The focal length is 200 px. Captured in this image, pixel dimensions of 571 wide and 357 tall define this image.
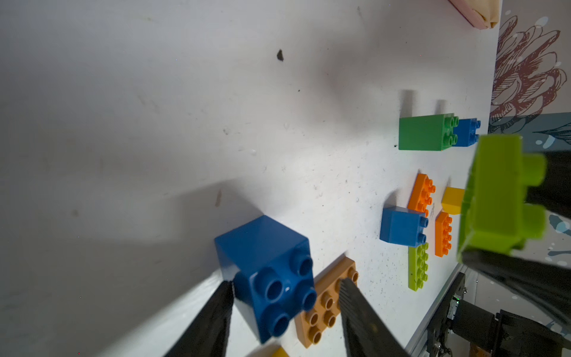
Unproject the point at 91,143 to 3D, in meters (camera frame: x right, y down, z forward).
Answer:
(-0.068, -0.010, 0.071)

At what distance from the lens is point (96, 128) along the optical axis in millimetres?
71

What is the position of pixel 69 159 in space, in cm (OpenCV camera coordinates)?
(-7.3, -0.5, 6.8)

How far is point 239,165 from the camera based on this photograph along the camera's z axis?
0.106 metres

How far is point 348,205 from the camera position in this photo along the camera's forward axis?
0.560ft

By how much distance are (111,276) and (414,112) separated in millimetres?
284

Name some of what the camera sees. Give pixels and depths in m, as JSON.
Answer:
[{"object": "small blue brick", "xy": [262, 247], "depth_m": 0.089}, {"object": "brown brick", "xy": [324, 305], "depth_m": 0.146}]

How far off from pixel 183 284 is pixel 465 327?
1.742 ft

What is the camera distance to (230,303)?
0.299 feet

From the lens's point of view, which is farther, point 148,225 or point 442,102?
point 442,102

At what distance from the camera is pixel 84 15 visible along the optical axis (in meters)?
0.066

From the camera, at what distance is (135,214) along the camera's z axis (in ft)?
0.268

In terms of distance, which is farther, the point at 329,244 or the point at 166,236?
the point at 329,244

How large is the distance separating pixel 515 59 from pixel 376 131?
2.012ft

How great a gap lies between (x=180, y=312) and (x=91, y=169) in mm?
72

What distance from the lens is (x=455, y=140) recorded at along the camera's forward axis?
0.196 meters

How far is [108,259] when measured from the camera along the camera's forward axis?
7.8 cm
